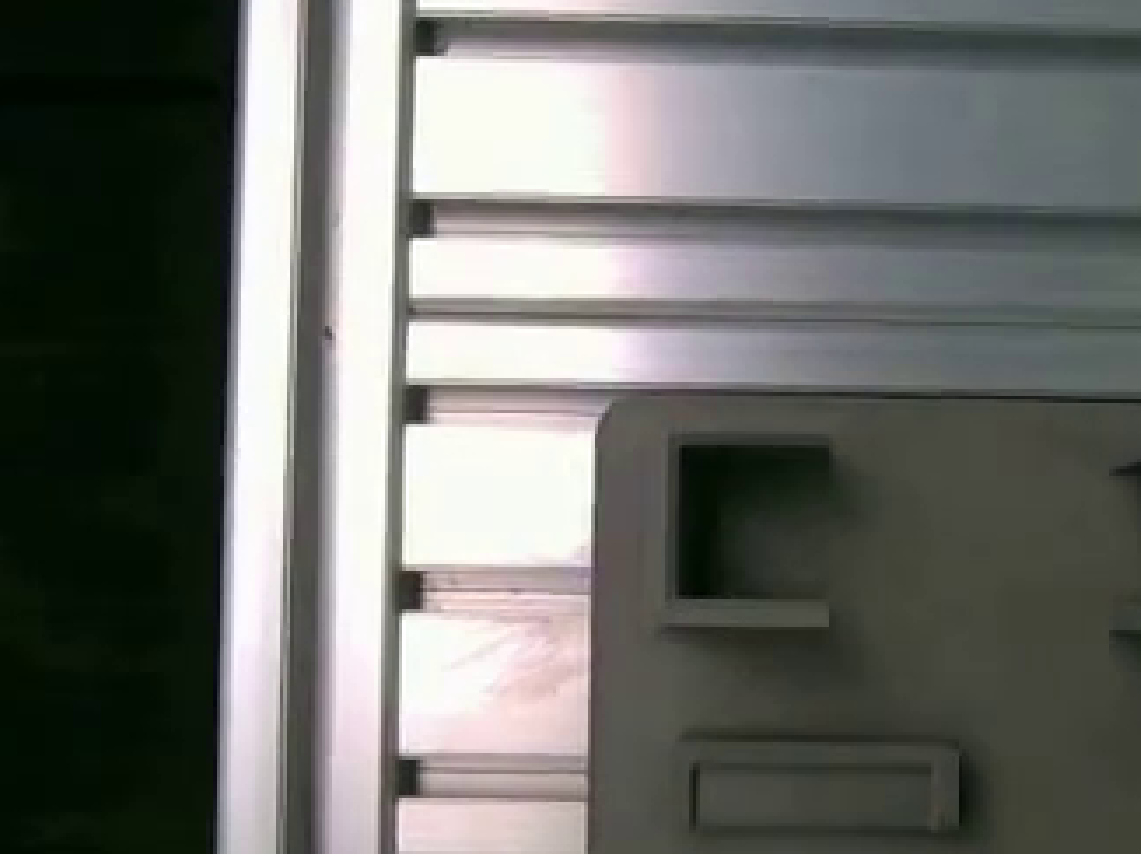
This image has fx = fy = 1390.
distance camera the grey fixture block at (768, 785)
I need it in cm. Reply in plain English.
Answer: Roughly 27.8 cm from the viewpoint.
Teleop here, how wide is the grey fixture block at (768, 785) so I can set the jaws, in cm? Reply in plain English.
Answer: I'd estimate 1.8 cm.
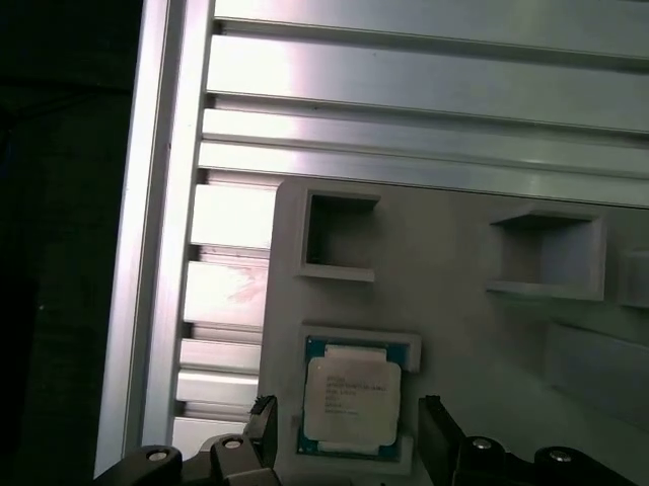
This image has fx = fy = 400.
distance camera the grey fixture block at (553, 250)
I need it in cm. Reply in plain English.
Answer: Roughly 18.9 cm from the viewpoint.
